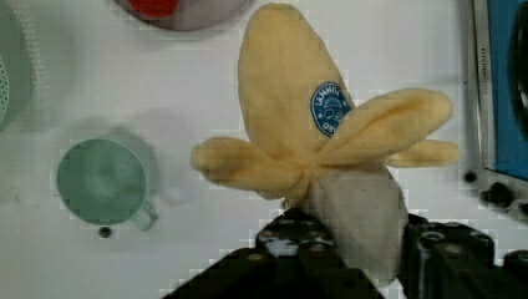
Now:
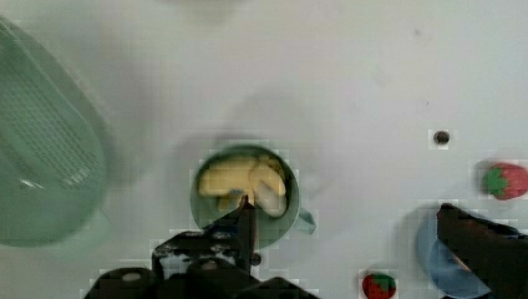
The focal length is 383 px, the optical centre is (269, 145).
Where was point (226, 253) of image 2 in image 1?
on the gripper
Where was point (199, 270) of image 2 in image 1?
on the gripper
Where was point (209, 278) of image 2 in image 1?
on the gripper
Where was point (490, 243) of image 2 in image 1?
on the gripper
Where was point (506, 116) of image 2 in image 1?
out of view
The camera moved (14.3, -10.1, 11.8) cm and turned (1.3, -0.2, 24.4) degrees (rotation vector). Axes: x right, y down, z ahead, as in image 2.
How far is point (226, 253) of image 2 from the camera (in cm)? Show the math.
Same point in image 1: it moves with the camera, so can't triangulate
Estimated depth ≈ 11.1 cm
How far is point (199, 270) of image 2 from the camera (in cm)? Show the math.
Same point in image 1: it moves with the camera, so can't triangulate
Estimated depth ≈ 9.7 cm
